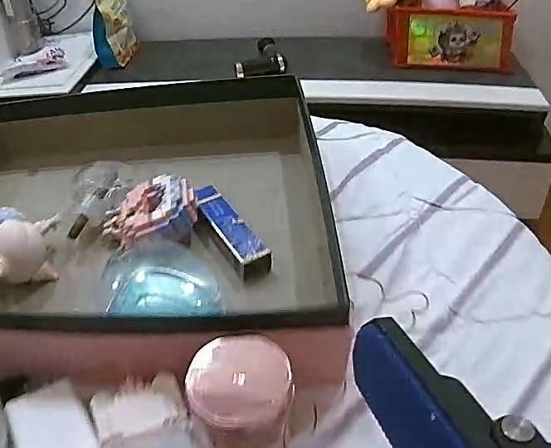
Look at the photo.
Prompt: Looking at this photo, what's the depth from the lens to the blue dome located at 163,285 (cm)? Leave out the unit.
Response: 26.7

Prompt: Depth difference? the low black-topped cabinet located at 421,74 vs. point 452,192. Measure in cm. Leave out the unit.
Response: 84.0

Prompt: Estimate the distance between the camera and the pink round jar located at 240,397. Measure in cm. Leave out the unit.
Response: 20.2

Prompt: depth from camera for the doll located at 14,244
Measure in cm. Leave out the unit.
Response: 28.3

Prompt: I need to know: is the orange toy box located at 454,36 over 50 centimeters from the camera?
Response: yes

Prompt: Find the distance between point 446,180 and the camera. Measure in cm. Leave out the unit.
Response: 37.6

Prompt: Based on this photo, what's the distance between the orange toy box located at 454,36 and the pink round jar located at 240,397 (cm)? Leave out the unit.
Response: 118.8

